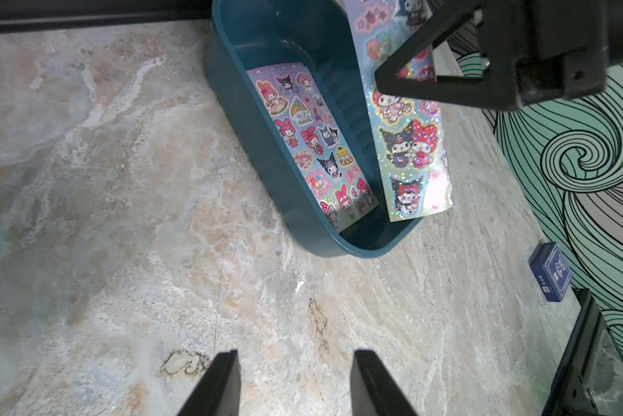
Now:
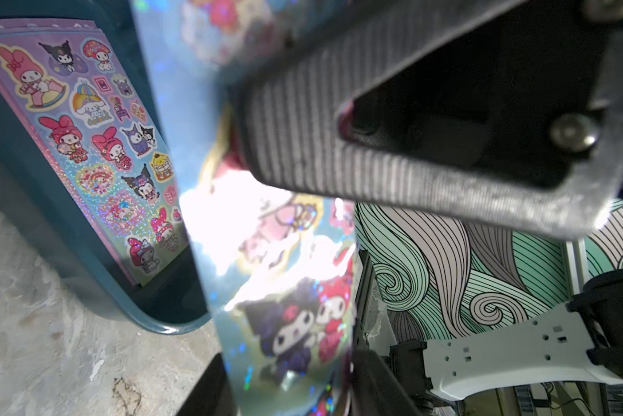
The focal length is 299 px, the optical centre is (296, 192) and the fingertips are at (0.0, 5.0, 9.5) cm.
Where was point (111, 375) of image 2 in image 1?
[308, 295]
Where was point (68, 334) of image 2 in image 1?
[284, 255]
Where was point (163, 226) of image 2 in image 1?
[344, 198]
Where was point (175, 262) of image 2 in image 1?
[354, 225]
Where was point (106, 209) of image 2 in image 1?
[307, 178]
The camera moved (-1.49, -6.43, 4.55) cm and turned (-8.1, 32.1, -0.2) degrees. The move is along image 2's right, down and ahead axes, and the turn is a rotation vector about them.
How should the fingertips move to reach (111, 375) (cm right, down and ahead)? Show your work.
Match in image 1: (308, 295)
Lens distortion: small
Corrected for the turn = (308, 295) rotated by (8.1, -32.1, 0.2) degrees = (128, 260)
Shift in y = 260 − 375 = -115 px
Pixels from centre = 260 − 192 = 68 px
Depth = (focal length × move down − pixels from centre × move ahead) / shift = (299 × (-6.43) − 68 × 4.55) / (-115) = (-1922.57 − 309.4) / (-115) = -2231.97 / (-115) = 19.4 cm
Right of the camera ≈ -12.0 cm
Down from the camera ≈ 11.1 cm
From the fingertips = (right, down, depth) − fingertips = (-12.0, 11.1, 19.4) − (0.0, 5.0, 9.5) = (-12.0, 6.1, 9.9) cm
Would the fingertips close on that exact spot? no
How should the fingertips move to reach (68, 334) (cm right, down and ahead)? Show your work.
Match in image 1: (284, 255)
Lens distortion: small
Corrected for the turn = (284, 255) rotated by (8.1, -32.1, 0.2) degrees = (93, 219)
Shift in y = 219 − 334 = -115 px
Pixels from centre = 219 − 192 = 27 px
Depth = (focal length × move down − pixels from centre × move ahead) / shift = (299 × (-6.43) − 27 × 4.55) / (-115) = (-1922.57 − 122.85) / (-115) = -2045.42 / (-115) = 17.8 cm
Right of the camera ≈ -13.6 cm
Down from the camera ≈ 7.8 cm
From the fingertips = (right, down, depth) − fingertips = (-13.6, 7.8, 17.8) − (0.0, 5.0, 9.5) = (-13.6, 2.8, 8.3) cm
Would the fingertips close on that exact spot? no
